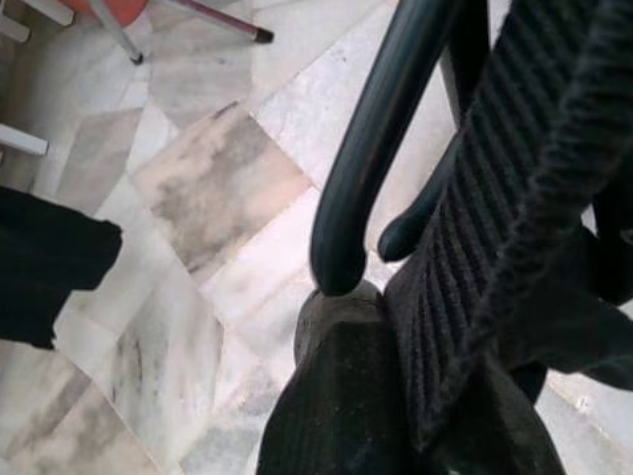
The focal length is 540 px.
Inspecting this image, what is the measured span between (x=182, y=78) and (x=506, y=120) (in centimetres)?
122.2

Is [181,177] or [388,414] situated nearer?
[388,414]

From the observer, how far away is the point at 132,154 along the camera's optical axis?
1.24 metres

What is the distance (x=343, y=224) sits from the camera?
0.229 feet

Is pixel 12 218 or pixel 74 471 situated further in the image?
pixel 74 471

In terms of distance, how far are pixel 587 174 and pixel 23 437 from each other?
145.4cm

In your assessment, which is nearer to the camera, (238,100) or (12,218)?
(12,218)

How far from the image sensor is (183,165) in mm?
1129

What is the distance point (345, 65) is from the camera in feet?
3.11

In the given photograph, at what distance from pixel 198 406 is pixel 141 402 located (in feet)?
0.51

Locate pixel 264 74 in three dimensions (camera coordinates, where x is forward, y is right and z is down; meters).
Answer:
(1.054, -0.098, -0.311)

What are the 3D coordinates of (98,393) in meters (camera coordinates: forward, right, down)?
(1.121, -0.451, 0.324)

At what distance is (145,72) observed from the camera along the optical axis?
1.28 metres

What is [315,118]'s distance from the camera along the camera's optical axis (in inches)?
37.75

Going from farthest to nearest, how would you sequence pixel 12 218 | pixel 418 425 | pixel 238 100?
pixel 238 100
pixel 12 218
pixel 418 425

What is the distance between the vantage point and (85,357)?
1173 millimetres

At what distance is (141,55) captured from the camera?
1304 millimetres

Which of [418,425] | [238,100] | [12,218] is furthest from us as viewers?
[238,100]

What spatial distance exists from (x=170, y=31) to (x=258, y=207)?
546 millimetres

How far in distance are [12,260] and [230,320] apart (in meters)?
0.36

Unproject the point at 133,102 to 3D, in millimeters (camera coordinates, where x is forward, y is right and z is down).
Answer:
(1281, -421, -310)

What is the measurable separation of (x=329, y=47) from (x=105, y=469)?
916 mm

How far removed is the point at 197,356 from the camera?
98.9cm
